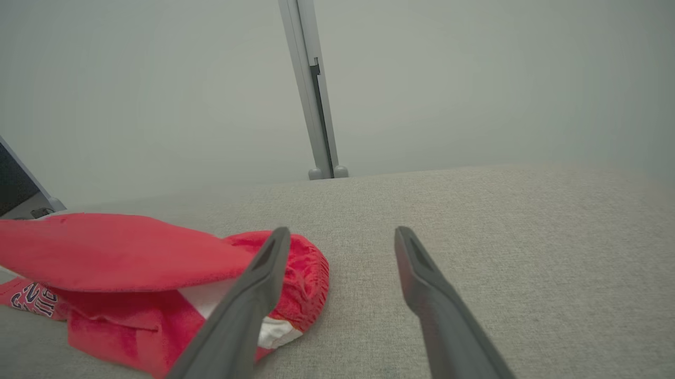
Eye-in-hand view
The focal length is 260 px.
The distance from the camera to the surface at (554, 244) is 0.220 m.
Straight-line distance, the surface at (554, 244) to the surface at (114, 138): 1.003 m.
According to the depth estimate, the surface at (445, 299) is 0.072 m from the camera.
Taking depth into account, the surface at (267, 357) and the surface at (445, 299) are 0.148 m apart.
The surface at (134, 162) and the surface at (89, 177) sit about 0.206 m from each other.
